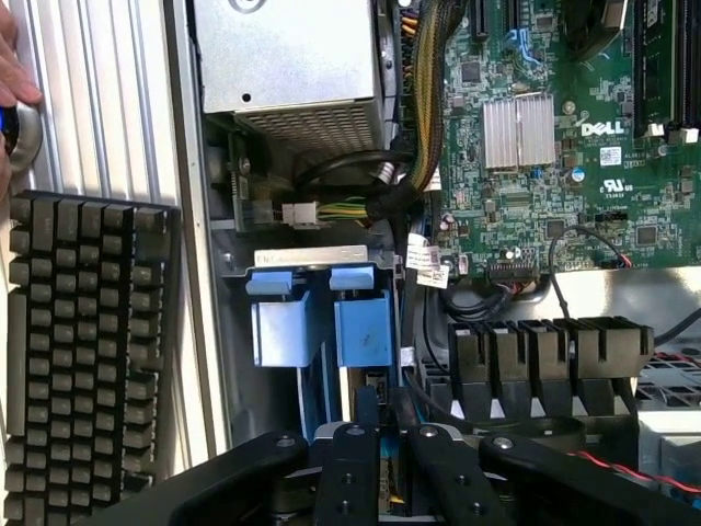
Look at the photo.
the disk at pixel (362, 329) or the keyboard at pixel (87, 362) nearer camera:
the disk
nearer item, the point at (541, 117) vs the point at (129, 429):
the point at (541, 117)
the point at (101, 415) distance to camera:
0.325 meters
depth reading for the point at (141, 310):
0.313 meters
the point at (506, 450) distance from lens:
0.096 meters
